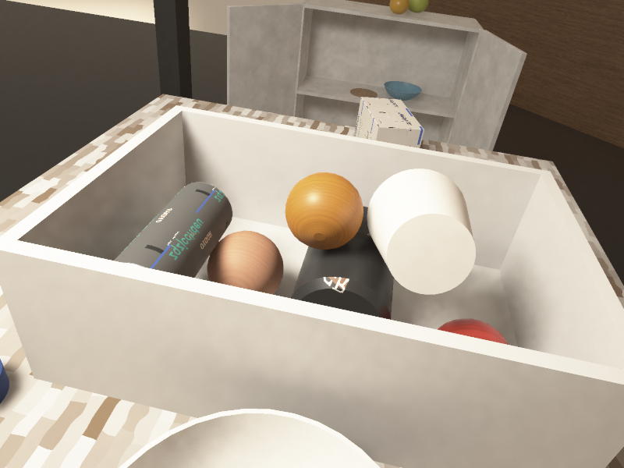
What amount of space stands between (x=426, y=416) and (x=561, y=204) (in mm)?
227

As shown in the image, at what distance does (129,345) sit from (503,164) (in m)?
0.364

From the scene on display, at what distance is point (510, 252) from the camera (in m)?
0.482

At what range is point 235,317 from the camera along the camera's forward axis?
0.865 feet

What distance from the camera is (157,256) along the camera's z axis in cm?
31.6

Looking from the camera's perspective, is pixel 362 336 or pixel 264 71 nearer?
pixel 362 336

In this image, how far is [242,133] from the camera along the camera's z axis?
475 millimetres

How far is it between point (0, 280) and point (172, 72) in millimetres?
1928

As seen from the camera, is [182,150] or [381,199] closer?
[381,199]

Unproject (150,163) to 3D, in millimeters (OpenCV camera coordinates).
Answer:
(-149, -65, 430)

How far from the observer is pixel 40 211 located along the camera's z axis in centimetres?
30.5

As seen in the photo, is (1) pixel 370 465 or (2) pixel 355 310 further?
(2) pixel 355 310

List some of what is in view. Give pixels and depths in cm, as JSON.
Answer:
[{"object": "ball", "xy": [246, 262], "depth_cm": 37.9}, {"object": "cup", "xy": [423, 231], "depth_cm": 29.3}]

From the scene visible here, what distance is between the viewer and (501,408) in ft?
0.865

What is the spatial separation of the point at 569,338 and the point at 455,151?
49.6cm

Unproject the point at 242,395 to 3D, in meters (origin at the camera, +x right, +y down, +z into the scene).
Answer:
(-0.046, 0.105, 0.303)

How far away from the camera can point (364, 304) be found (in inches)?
13.49

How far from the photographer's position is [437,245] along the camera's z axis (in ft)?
0.966
